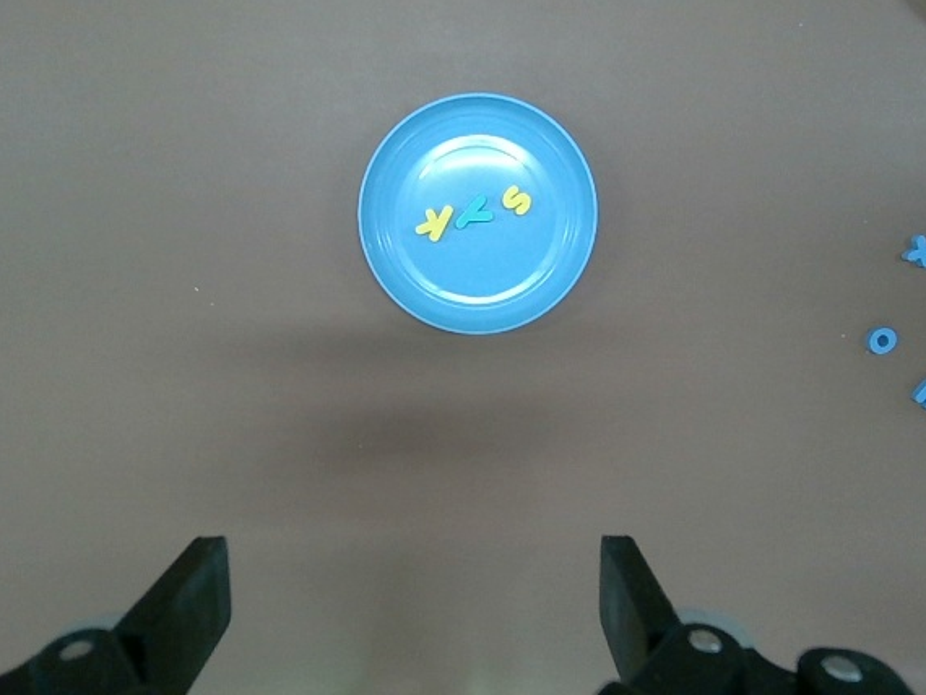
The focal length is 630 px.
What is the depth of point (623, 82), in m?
0.527
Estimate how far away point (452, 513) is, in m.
0.594
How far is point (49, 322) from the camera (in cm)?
54.8
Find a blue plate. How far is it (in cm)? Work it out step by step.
Pixel: (478, 192)
Opposite edges: (478, 94), (478, 333)
Apparent span = 333 - 94 = 239 px
Real span ≈ 19.7 cm
Distance = focal length × real span / apparent span = 630 × 19.7 / 239 = 51.9 cm
